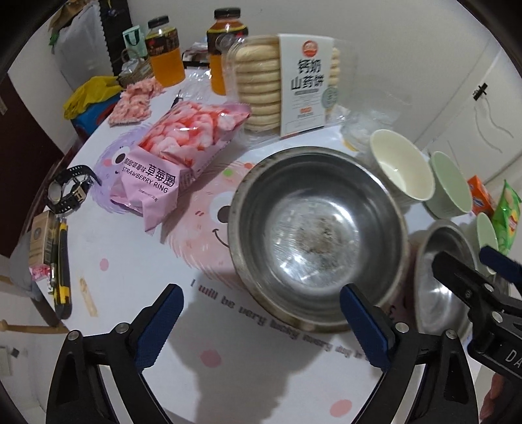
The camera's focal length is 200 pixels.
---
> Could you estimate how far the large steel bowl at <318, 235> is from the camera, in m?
roughly 0.224 m
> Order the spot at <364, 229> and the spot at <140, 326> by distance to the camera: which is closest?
the spot at <140, 326>
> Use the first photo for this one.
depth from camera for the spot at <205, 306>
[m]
roughly 0.191 m
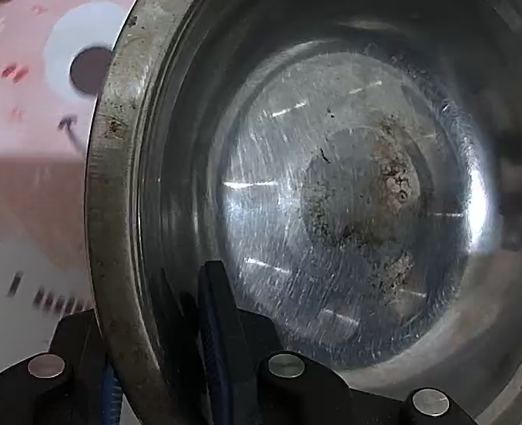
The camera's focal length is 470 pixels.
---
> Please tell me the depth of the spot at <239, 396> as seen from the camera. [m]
roughly 0.076 m
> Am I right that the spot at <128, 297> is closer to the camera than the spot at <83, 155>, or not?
yes
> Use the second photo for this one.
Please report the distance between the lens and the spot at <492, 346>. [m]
roughly 0.159 m
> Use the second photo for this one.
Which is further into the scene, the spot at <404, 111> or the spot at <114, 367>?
the spot at <404, 111>
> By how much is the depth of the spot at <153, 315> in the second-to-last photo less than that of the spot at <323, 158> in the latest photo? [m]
0.077 m
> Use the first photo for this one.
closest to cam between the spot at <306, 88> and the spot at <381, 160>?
the spot at <306, 88>
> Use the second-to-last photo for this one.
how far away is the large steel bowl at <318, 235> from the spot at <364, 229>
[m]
roughly 0.058 m
